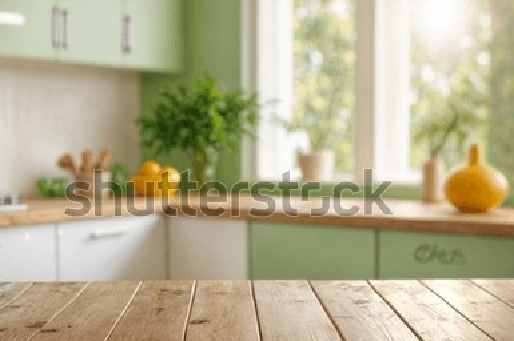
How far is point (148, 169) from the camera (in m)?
3.908
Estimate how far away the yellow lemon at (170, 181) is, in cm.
391.2
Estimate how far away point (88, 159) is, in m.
3.994
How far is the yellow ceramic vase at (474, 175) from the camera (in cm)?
313.5
